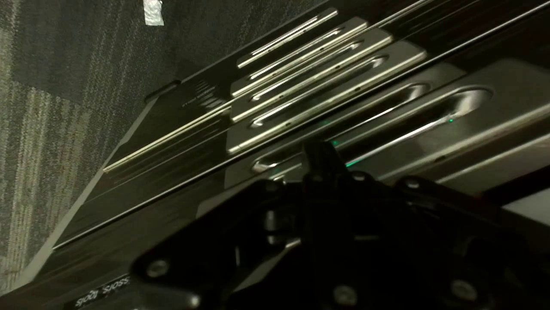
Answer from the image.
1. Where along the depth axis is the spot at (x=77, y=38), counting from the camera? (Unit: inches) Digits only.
34.0
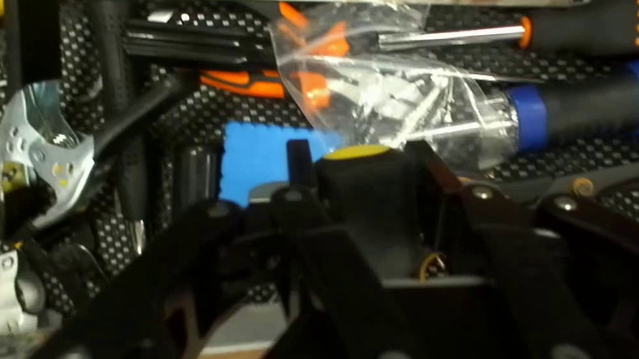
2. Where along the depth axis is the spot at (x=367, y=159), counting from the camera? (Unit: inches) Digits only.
5.7
